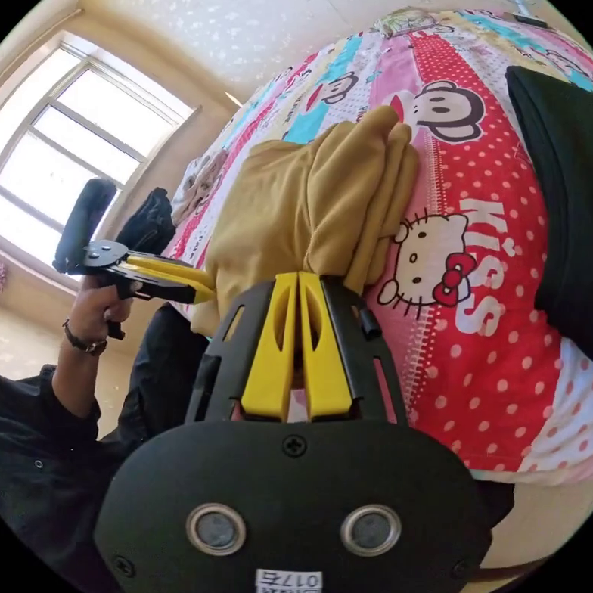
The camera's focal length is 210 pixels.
Would the spot at pixel (141,183) be more than 680 millimetres from the camera in this shot? (Y/N) Answer: Y
Distance from camera: which is greater, the spot at pixel (121,180) or the spot at pixel (144,358)? Answer: the spot at pixel (121,180)
Which one is less deep in the scene, the spot at pixel (205,240) or the spot at pixel (409,384)? Answer: the spot at pixel (409,384)
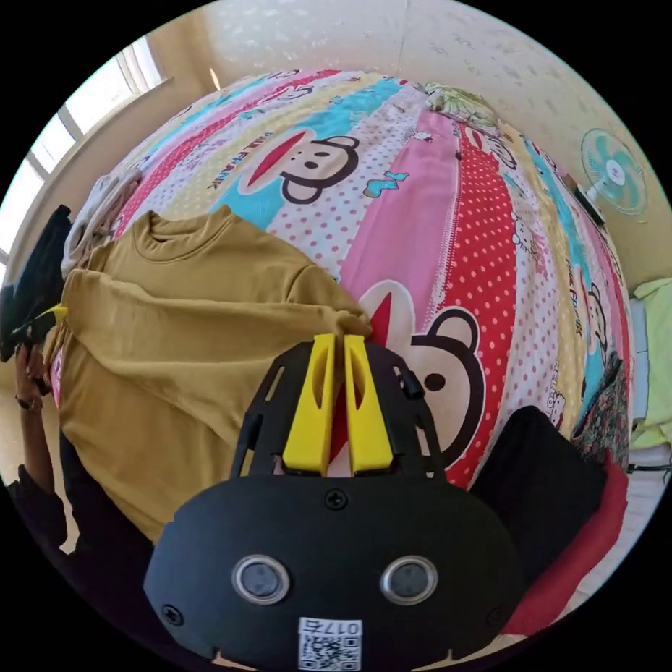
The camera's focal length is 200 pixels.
Would the spot at pixel (380,322) be more than 100 millimetres from the camera in this shot? (Y/N) Answer: Y
Distance from camera: which is greater, the spot at pixel (393,501) or the spot at pixel (416,186)? Answer: the spot at pixel (416,186)
Which one is less deep in the scene, the spot at pixel (467,395) or the spot at pixel (265,175)? Answer: the spot at pixel (467,395)
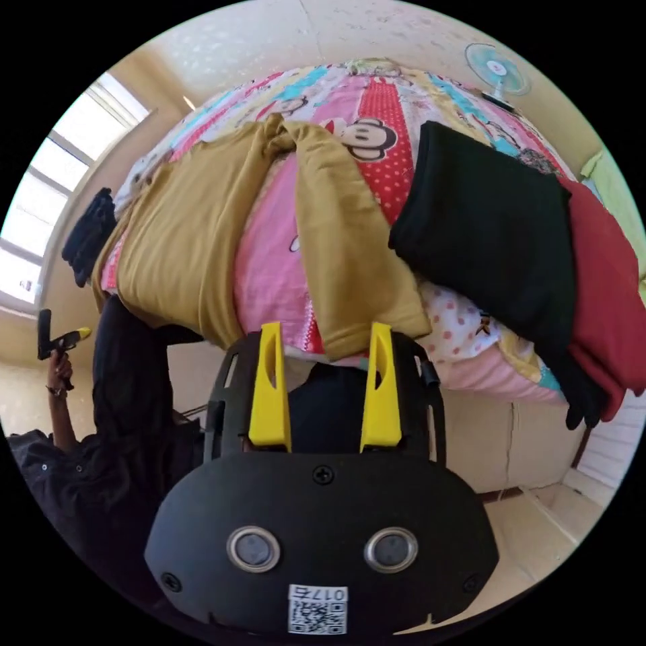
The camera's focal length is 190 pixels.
Would the spot at pixel (256,194) be more than 100 millimetres from the camera in this shot? (Y/N) Answer: Y
Distance from camera: which is greater, the spot at pixel (387,177) or the spot at pixel (488,326)? Answer: the spot at pixel (387,177)
Which one is less deep in the scene, the spot at pixel (318,335) or the spot at pixel (404,321)? Answer: the spot at pixel (404,321)
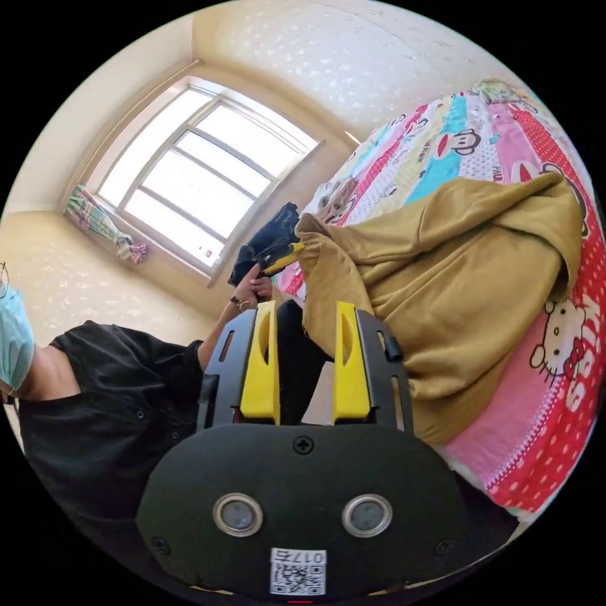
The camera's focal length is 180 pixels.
Would the spot at pixel (375,168) be more than 900 millimetres from the camera in this shot? (Y/N) Answer: N
Distance from camera: which is greater, the spot at pixel (267,168) or the spot at pixel (387,392)? Answer: the spot at pixel (267,168)
Which one is less deep in the scene, the spot at pixel (249,415) or the spot at pixel (214,230)? Answer: the spot at pixel (249,415)
